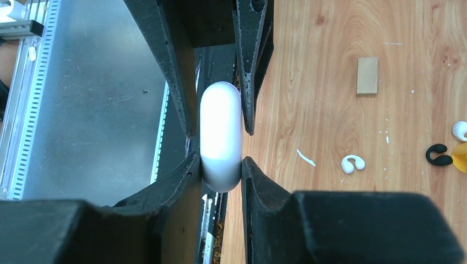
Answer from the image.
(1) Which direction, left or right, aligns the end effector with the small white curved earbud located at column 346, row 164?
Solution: Right
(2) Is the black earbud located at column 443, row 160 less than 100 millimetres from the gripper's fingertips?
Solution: No
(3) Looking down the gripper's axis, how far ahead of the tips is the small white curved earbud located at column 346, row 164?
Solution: Roughly 82 millimetres
